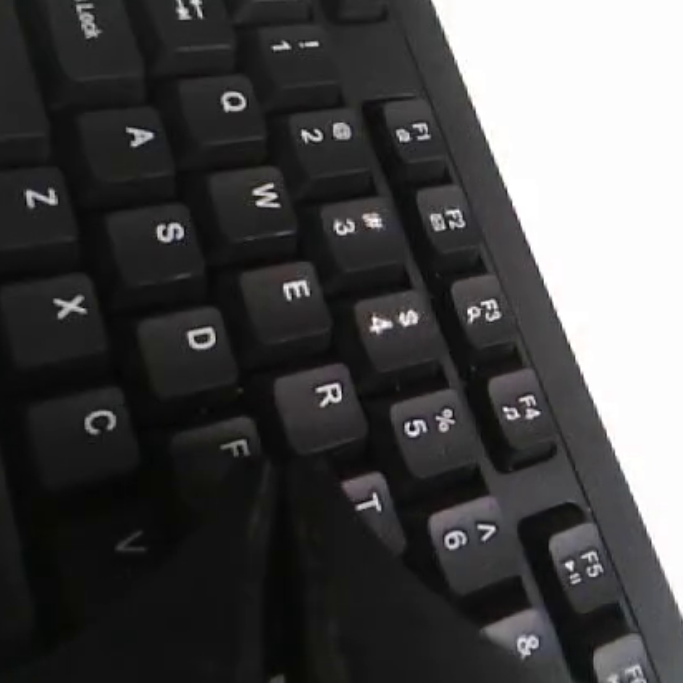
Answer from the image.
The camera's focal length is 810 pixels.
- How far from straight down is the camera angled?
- Around 32 degrees.
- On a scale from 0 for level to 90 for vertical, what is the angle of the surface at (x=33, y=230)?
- Around 0 degrees.
